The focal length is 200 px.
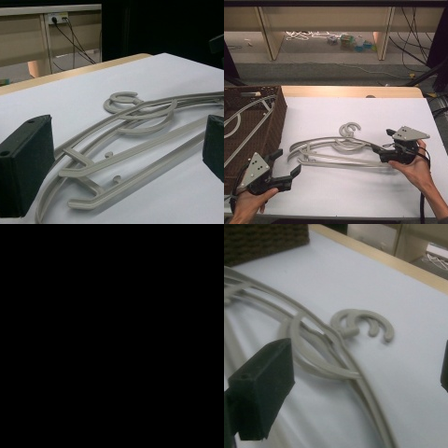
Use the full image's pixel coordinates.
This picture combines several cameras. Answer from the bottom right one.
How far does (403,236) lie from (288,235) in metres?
1.55

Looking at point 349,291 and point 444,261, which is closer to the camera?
point 349,291

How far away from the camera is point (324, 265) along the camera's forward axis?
396 mm

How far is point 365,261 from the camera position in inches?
16.39

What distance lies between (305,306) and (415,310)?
0.550 feet

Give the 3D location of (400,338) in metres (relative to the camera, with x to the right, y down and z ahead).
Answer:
(0.084, 0.003, 0.261)

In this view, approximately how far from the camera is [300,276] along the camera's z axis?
36.1 centimetres

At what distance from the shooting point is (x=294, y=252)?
1.417 feet

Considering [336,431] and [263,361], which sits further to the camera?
[336,431]

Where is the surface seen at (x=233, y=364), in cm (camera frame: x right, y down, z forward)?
(-10.7, 3.0, 21.9)

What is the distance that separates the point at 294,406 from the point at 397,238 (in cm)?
179.2

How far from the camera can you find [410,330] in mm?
272

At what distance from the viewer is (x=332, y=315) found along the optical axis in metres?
0.29

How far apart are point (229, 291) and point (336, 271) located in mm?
184

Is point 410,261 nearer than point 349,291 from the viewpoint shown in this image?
No

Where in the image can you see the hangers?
[315, 345]

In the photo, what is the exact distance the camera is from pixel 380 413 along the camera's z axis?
0.18m

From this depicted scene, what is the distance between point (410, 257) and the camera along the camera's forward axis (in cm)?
193.0
